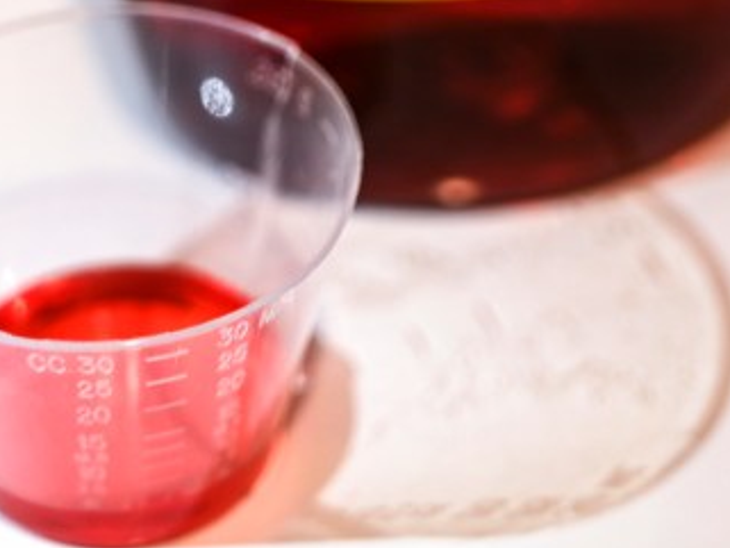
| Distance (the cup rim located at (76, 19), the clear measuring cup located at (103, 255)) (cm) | 2 |
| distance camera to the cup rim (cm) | 31 |
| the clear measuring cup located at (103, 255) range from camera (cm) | 31 |
